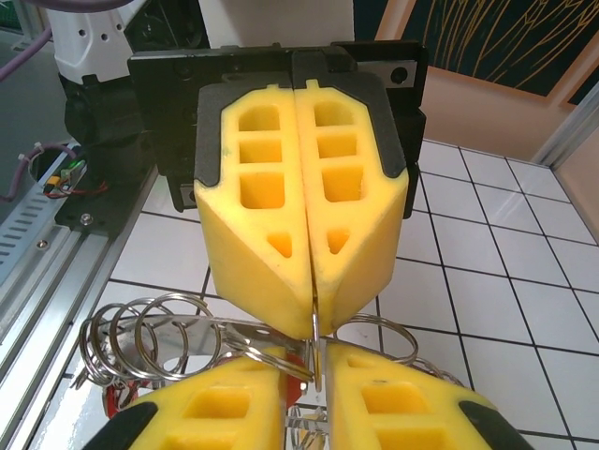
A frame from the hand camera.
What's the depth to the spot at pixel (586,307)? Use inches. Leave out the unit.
20.0
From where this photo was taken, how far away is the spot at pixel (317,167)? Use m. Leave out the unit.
0.086
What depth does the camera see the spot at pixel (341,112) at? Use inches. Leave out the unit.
3.9
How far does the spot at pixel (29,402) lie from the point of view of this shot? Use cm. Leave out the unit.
30.0
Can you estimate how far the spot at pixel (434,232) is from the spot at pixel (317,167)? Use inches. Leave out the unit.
19.5
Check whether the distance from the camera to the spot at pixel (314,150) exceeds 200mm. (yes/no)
No
